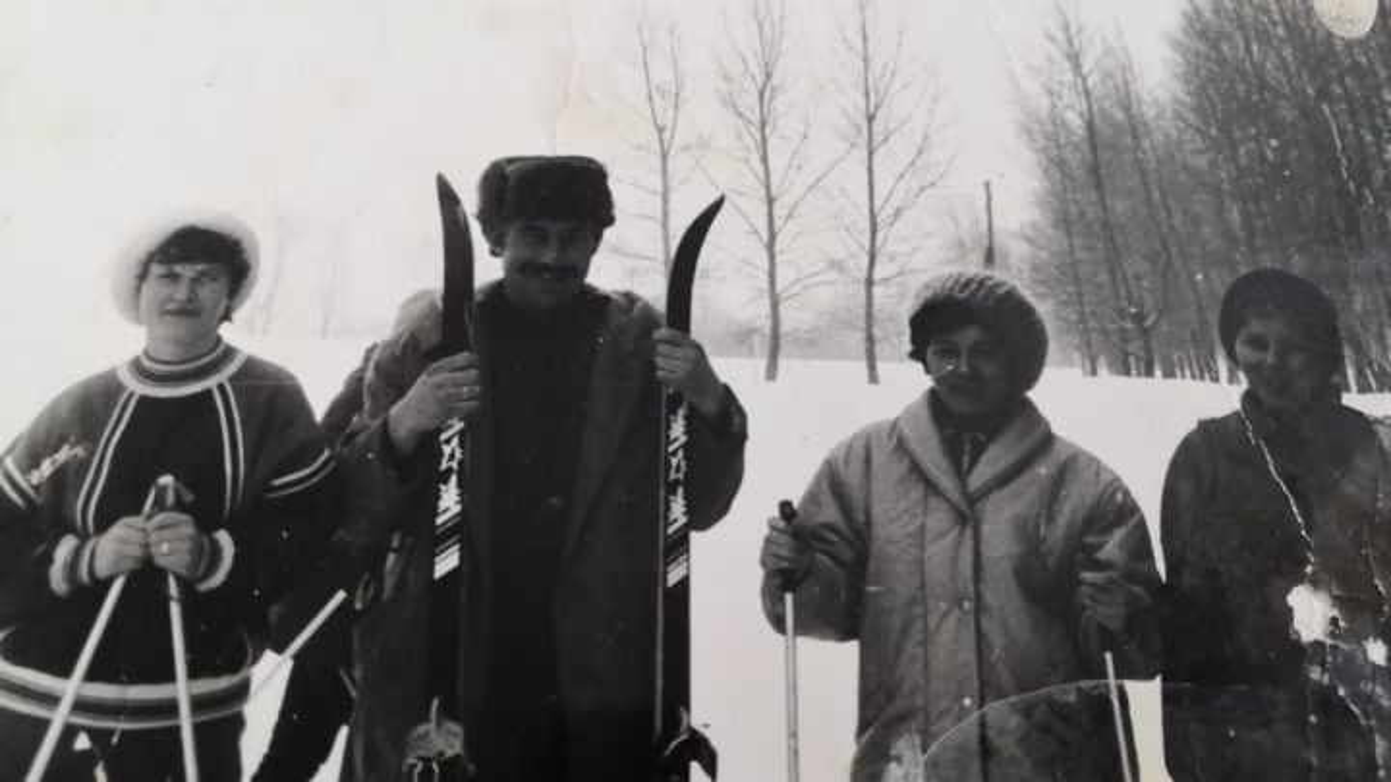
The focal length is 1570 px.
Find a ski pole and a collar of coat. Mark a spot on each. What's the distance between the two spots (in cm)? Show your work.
Ski pole: pixel (300, 642), depth ≈ 300.1 cm
Collar of coat: pixel (988, 464), depth ≈ 317.0 cm
Difference in the image plane ≈ 138.6 cm
Depth difference = 317.0 - 300.1 = 16.9 cm
Distance = sqrt(difference in the image plane^2 + depth difference^2) = sqrt(138.6^2 + 16.9^2) = 139.6 cm
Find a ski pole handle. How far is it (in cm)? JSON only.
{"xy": [789, 520], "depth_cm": 311.5}
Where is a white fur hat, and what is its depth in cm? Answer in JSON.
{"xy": [163, 232], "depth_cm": 311.6}
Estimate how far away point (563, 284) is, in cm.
315.0
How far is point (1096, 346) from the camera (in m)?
3.26
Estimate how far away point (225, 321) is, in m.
3.08
